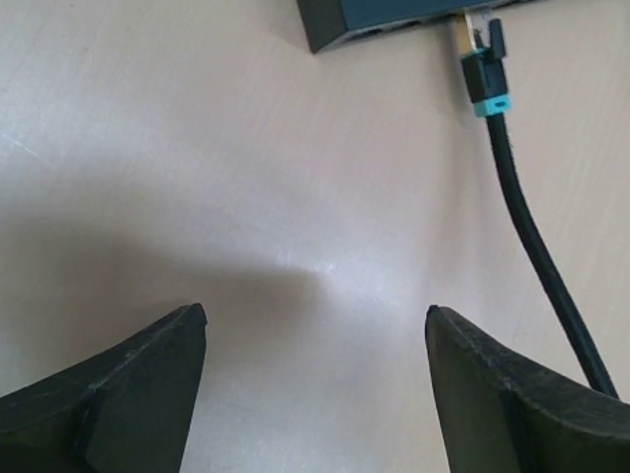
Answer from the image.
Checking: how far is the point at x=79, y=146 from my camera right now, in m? 0.144 metres
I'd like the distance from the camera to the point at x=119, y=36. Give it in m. 0.147 metres
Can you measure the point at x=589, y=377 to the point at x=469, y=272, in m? 0.055 metres
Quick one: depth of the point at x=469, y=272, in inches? 7.8 inches
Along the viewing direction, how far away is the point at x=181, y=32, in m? 0.153 metres
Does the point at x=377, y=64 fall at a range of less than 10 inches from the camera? Yep
